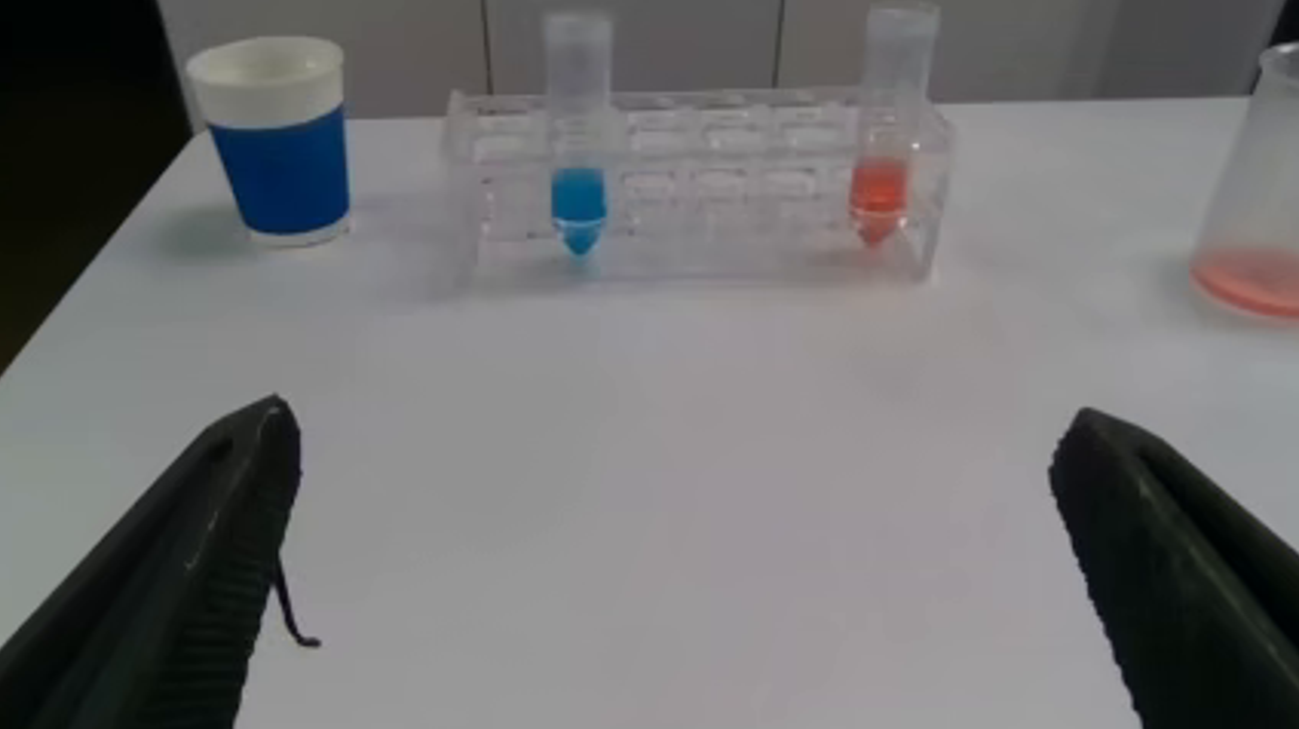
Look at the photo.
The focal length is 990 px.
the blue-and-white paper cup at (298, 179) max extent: 10.8 centimeters
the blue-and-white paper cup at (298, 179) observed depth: 51.0 centimeters
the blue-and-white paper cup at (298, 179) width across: 6.4 centimeters
